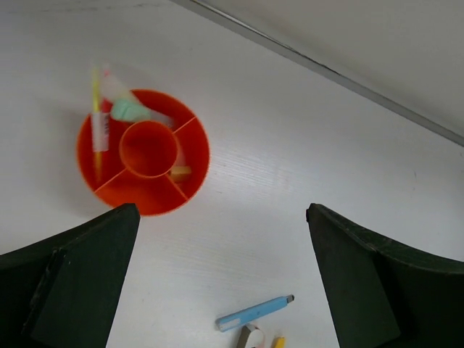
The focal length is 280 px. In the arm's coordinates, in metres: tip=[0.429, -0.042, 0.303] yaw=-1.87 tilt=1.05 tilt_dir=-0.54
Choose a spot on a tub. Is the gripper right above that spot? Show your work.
Tub: pixel (145, 206)
Going straight down, the gripper lands at: (165, 210)
Offset right in the image ≈ -0.021 m
Offset up in the image ≈ 0.004 m
Image right, in the arm's axes = (cos(yaw), sin(yaw)) = (cos(-1.87), sin(-1.87)) = (-0.295, -0.956)
Image up, in the arm's axes = (-sin(yaw), cos(yaw)) = (0.956, -0.295)
Move = offset right × image right + offset up × image up = -0.021 × (-0.295, -0.956) + 0.004 × (0.956, -0.295) = (0.010, 0.019) m
Target = tip + move = (0.429, -0.042) + (0.010, 0.019) = (0.439, -0.023) m
Length of the move = √(0.010² + 0.019²) = 0.021 m
Lined up (within 0.02 m)? 0.021 ≥ 0.02, so no
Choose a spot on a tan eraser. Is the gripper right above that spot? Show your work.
Tan eraser: pixel (180, 172)
Going straight down, the gripper lands at: (165, 210)
Offset right in the image ≈ 0.024 m
Offset up in the image ≈ 0.050 m
Image right, in the arm's axes = (cos(yaw), sin(yaw)) = (cos(-1.87), sin(-1.87)) = (-0.295, -0.956)
Image up, in the arm's axes = (-sin(yaw), cos(yaw)) = (0.956, -0.295)
Move = offset right × image right + offset up × image up = 0.024 × (-0.295, -0.956) + 0.050 × (0.956, -0.295) = (0.041, -0.038) m
Target = tip + move = (0.429, -0.042) + (0.041, -0.038) = (0.470, -0.080) m
Length of the move = √(0.041² + (-0.038)²) = 0.056 m
Lined up (within 0.02 m)? 0.056 ≥ 0.02, so no
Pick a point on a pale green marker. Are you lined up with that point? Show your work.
Pale green marker: pixel (130, 110)
Going straight down, the gripper lands at: (165, 210)
Offset right in the image ≈ -0.043 m
Offset up in the image ≈ 0.105 m
Image right, in the arm's axes = (cos(yaw), sin(yaw)) = (cos(-1.87), sin(-1.87)) = (-0.295, -0.956)
Image up, in the arm's axes = (-sin(yaw), cos(yaw)) = (0.956, -0.295)
Move = offset right × image right + offset up × image up = -0.043 × (-0.295, -0.956) + 0.105 × (0.956, -0.295) = (0.113, 0.010) m
Target = tip + move = (0.429, -0.042) + (0.113, 0.010) = (0.542, -0.032) m
Length of the move = √(0.113² + 0.010²) = 0.113 m
Lined up (within 0.02 m)? 0.113 ≥ 0.02, so no
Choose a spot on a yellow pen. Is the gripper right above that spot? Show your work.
Yellow pen: pixel (95, 94)
Going straight down, the gripper lands at: (165, 210)
Offset right in the image ≈ -0.077 m
Offset up in the image ≈ 0.118 m
Image right, in the arm's axes = (cos(yaw), sin(yaw)) = (cos(-1.87), sin(-1.87)) = (-0.295, -0.956)
Image up, in the arm's axes = (-sin(yaw), cos(yaw)) = (0.956, -0.295)
Move = offset right × image right + offset up × image up = -0.077 × (-0.295, -0.956) + 0.118 × (0.956, -0.295) = (0.136, 0.039) m
Target = tip + move = (0.429, -0.042) + (0.136, 0.039) = (0.565, -0.003) m
Length of the move = √(0.136² + 0.039²) = 0.141 m
Lined up (within 0.02 m)? 0.141 ≥ 0.02, so no
